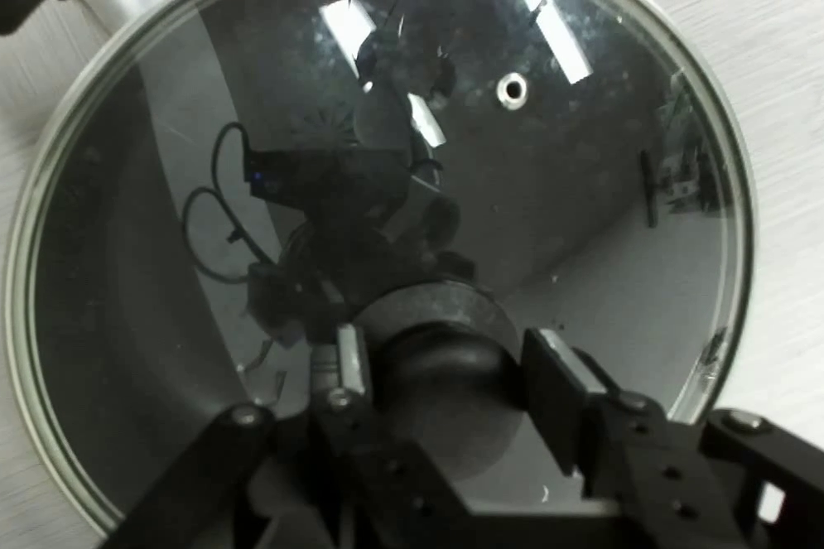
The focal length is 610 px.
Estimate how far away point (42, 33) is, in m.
0.247
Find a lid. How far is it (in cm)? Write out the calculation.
Pixel: (314, 154)
Edges: (8, 290), (743, 153)
Size in pixels = sqrt((743 - 8)**2 + (290 - 153)**2) = 748 px
True size ~ 25.3 cm
Depth = focal length * true size / size in pixels = 610 * 25.3 / 748 = 20.6 cm
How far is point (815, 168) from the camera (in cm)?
32.9
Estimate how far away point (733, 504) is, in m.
0.117
